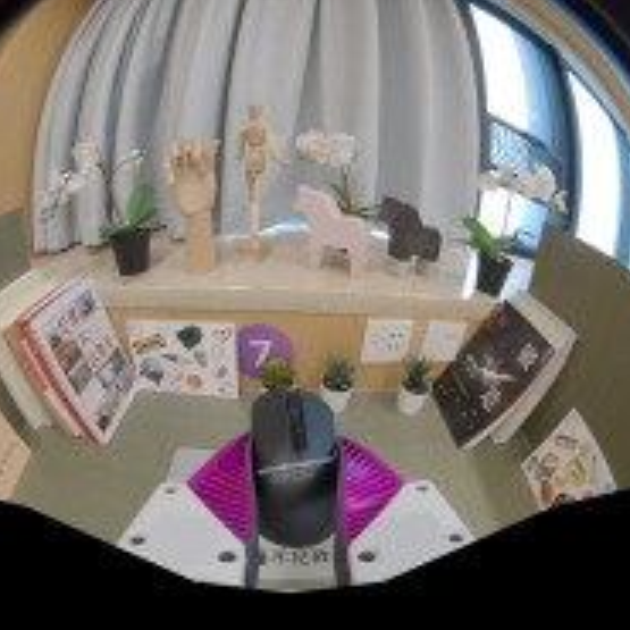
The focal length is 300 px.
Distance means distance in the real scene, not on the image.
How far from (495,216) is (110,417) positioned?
1.390 meters

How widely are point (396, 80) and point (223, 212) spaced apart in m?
0.642

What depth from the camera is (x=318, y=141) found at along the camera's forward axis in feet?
1.667

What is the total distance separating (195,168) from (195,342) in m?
0.299

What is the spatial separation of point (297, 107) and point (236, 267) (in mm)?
508

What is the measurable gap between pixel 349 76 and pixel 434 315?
2.206ft

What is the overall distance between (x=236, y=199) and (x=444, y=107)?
0.686 metres

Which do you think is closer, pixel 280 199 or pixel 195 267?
pixel 195 267

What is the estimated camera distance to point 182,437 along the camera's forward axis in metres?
0.428

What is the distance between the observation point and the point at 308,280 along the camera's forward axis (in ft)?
1.671

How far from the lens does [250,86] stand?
1.955ft

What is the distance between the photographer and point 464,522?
314 mm

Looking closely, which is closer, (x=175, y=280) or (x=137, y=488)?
(x=137, y=488)

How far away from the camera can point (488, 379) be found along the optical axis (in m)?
0.460

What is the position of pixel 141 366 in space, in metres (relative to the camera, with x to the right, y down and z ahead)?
(-0.331, 0.097, 0.496)

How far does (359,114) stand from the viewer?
64.5 centimetres

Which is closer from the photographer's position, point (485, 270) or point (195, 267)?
point (195, 267)

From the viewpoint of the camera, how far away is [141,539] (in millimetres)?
56

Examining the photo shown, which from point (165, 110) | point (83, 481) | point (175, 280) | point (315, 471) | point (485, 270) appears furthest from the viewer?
point (165, 110)

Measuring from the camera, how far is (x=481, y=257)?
20.95 inches

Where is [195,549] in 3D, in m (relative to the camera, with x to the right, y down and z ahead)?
(-0.032, 0.066, 0.058)

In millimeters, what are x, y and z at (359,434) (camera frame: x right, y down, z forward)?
(78, 202, 478)

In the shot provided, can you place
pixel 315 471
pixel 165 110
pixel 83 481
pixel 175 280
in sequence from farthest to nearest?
pixel 165 110, pixel 175 280, pixel 83 481, pixel 315 471
